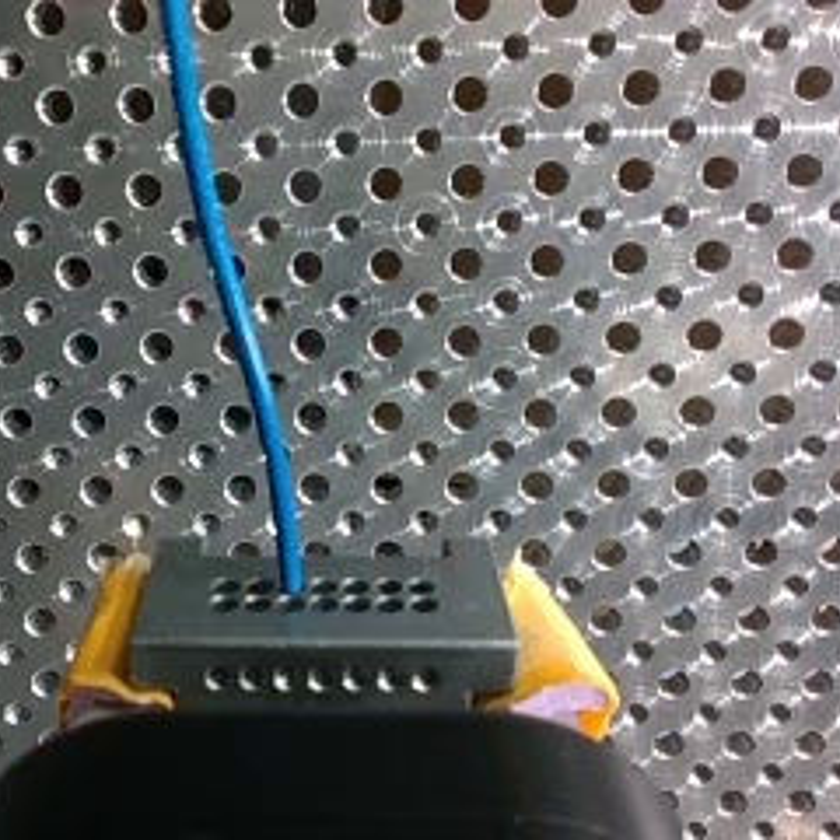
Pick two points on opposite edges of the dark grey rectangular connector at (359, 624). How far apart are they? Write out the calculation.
True span ~ 4.0 cm
Opposite edges: (138, 624), (512, 624)
Span in pixels = 512 - 138 = 374 px
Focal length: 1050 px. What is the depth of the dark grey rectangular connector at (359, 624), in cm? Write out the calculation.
Depth = focal length * true span / span in pixels = 1050 * 4.0 / 374 = 11.2 cm
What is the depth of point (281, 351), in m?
0.276
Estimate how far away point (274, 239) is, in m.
0.266
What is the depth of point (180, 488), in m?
0.293
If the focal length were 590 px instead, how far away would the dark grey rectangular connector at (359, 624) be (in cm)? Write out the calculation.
Depth = focal length * true span / span in pixels = 590 * 4.0 / 374 = 6.3 cm
